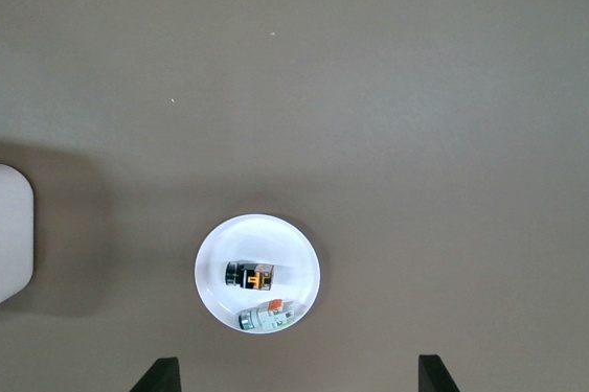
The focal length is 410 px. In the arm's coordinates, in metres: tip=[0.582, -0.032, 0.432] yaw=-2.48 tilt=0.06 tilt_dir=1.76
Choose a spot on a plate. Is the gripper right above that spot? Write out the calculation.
Plate: at (258, 238)
Spot straight below the gripper: (324, 206)
Offset right in the picture ≈ -0.096 m
Offset up in the picture ≈ -0.047 m
Picture right, in the arm's axes = (cos(yaw), sin(yaw)) = (cos(-2.48), sin(-2.48)) = (-0.789, -0.614)
Picture up, in the arm's axes = (-sin(yaw), cos(yaw)) = (0.614, -0.789)
Move = offset right × picture right + offset up × picture up = -0.096 × (-0.789, -0.614) + (-0.047) × (0.614, -0.789) = (0.047, 0.096) m
Goal = tip + move = (0.582, -0.032) + (0.047, 0.096) = (0.629, 0.064) m
Length of the move = √(0.047² + 0.096²) = 0.107 m
Lined up (within 0.02 m)? 0.107 ≥ 0.02, so no
